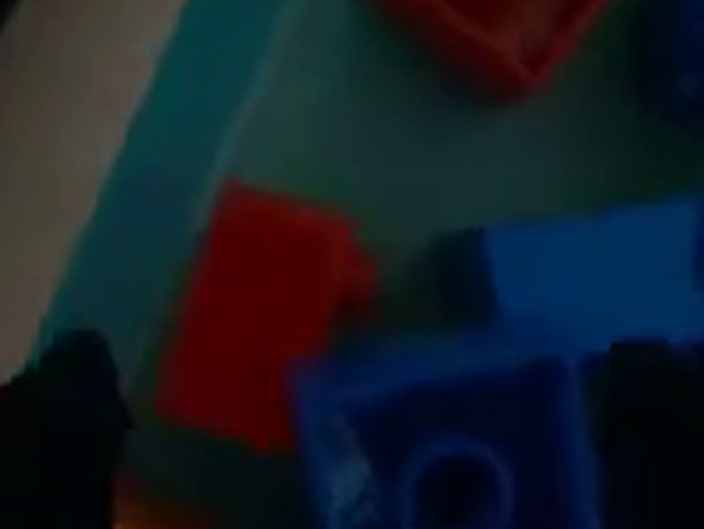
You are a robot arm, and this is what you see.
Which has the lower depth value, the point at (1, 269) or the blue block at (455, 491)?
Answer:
blue block at (455, 491)
